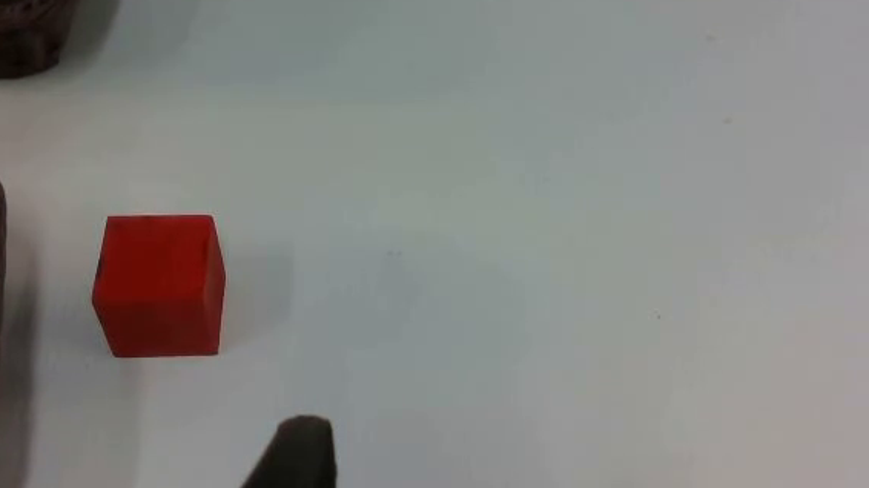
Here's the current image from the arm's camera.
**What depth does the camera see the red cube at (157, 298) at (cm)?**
approximately 40.1 centimeters

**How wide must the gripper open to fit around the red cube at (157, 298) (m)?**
approximately 0.060 meters

